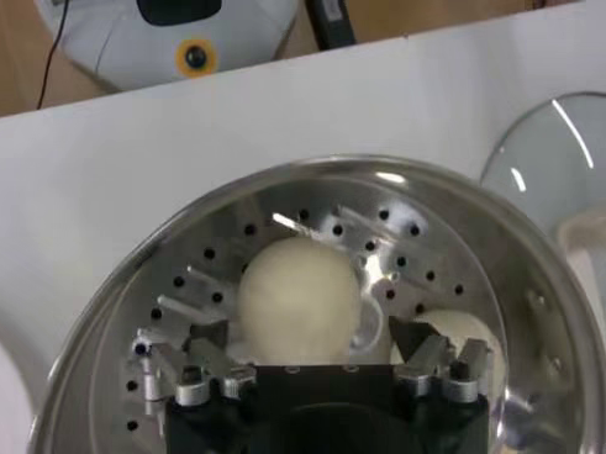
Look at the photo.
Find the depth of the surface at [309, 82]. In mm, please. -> Roughly 405 millimetres.
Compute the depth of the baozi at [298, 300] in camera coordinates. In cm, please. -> Close to 22.8 centimetres.
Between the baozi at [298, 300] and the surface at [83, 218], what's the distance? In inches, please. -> Around 9.5 inches, point to point.
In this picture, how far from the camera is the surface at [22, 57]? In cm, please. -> 102.8 centimetres.
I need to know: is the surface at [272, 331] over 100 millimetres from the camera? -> Yes.
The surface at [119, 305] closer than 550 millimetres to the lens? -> Yes.
